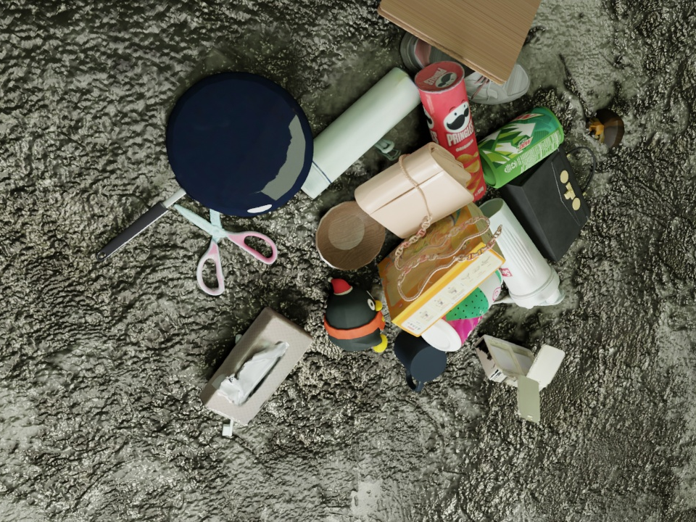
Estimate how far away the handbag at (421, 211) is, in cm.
98.3
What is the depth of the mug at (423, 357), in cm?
119.4
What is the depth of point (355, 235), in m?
1.06
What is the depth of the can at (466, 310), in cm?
115.3
